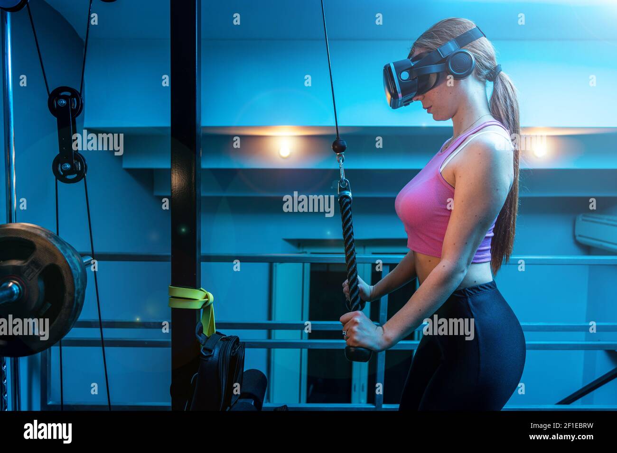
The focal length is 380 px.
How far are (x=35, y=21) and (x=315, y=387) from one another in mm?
4397

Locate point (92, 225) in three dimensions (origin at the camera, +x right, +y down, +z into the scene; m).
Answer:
(-1.54, -0.01, 2.68)

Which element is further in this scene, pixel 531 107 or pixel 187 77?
pixel 531 107

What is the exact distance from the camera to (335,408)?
181 centimetres

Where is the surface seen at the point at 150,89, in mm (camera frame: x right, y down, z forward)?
(-948, -823, 2252)

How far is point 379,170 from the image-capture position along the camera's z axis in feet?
9.64

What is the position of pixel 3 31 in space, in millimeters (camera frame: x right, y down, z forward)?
(-768, -490, 945)

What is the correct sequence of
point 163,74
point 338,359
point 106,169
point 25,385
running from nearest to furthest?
1. point 25,385
2. point 163,74
3. point 106,169
4. point 338,359

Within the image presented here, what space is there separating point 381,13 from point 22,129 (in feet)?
6.41

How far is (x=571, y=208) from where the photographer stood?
3576mm

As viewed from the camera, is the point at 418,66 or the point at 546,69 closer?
the point at 418,66

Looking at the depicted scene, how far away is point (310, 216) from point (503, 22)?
2029 mm

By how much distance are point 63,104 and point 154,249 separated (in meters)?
2.38

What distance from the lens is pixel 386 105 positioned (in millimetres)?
2262

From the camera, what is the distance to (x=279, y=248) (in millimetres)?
3502

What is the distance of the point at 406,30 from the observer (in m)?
2.17

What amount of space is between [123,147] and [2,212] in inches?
51.1

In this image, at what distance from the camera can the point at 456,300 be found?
0.79 m

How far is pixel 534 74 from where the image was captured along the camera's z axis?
7.38ft

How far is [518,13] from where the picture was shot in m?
2.09

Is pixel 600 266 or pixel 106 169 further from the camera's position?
pixel 600 266

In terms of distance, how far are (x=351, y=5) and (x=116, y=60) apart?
140cm

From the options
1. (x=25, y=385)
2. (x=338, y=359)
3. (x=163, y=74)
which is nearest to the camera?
(x=25, y=385)
